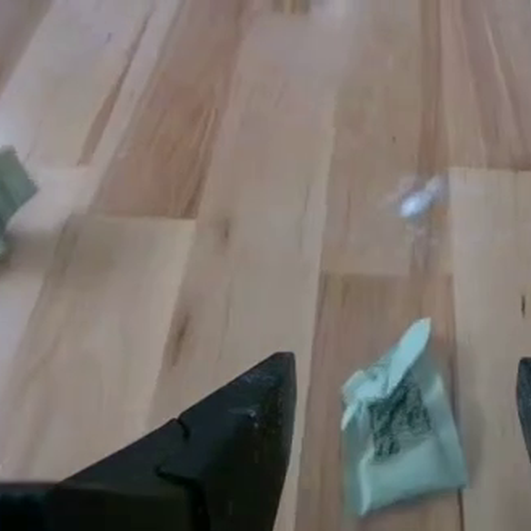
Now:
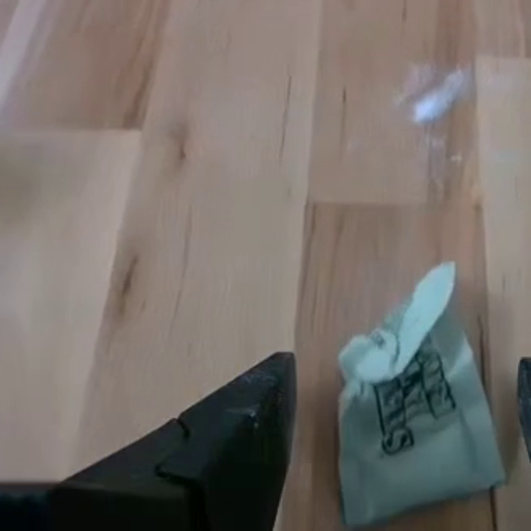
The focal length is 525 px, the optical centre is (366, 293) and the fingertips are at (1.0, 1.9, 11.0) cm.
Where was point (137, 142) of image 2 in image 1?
[192, 229]
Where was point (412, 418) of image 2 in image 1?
[398, 433]
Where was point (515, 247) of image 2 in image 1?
[478, 309]
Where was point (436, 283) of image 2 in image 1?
[416, 332]
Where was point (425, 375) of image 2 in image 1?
[407, 400]
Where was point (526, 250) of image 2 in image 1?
[487, 312]
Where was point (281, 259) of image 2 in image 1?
[300, 315]
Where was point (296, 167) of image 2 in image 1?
[311, 248]
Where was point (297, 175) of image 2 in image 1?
[312, 254]
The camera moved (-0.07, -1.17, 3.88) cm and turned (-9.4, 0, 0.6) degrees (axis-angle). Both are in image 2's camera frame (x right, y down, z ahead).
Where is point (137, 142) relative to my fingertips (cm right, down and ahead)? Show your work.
In image 1: (192, 229)
Lens distortion: small
With the camera's turn undone = (192, 229) rotated by (9.4, 0, -0.6) degrees = (185, 141)
Shift in x = 185 − 137 = 48 px
Pixels from centre = 185 − 366 = -181 px
Depth = (focal length × move right − pixels from centre × move ahead) / shift = (525 × (-0.07) − (-181) × 3.88) / 48 = (-36.75 − (-702.28)) / 48 = 665.53 / 48 = 13.9 cm
Right of the camera = (x − centre x) × depth / focal length = (137 − 366) × 13.9 / 525 = -6.1 cm
Down from the camera = (y − centre y) × depth / focal length = (142 − 293) × 13.9 / 525 = -4.0 cm
From the fingertips = (right, down, depth) − fingertips = (-6.1, -4.0, 13.9) − (1.0, 1.9, 11.0) = (-7.1, -5.9, 2.9) cm
Between the fingers? no
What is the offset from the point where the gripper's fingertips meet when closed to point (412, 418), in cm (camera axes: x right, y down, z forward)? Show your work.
In image 1: (398, 433)
Lens distortion: small
With the camera's turn undone = (398, 433) rotated by (9.4, 0, -0.6) degrees = (398, 344)
Shift in y = 344 − 418 = -74 px
Pixels from centre = 344 − 293 = 51 px
Depth = (focal length × move down − pixels from centre × move ahead) / shift = (525 × (-1.17) − 51 × 3.88) / (-74) = (-614.25 − 197.88) / (-74) = -812.13 / (-74) = 11.0 cm
Right of the camera = (x − centre x) × depth / focal length = (412 − 366) × 11.0 / 525 = 1.0 cm
Down from the camera = (y − centre y) × depth / focal length = (418 − 293) × 11.0 / 525 = 2.6 cm
From the fingertips = (right, down, depth) − fingertips = (1.0, 2.6, 11.0) − (1.0, 1.9, 11.0) = (0.0, 0.7, 0.0) cm
Between the fingers? yes
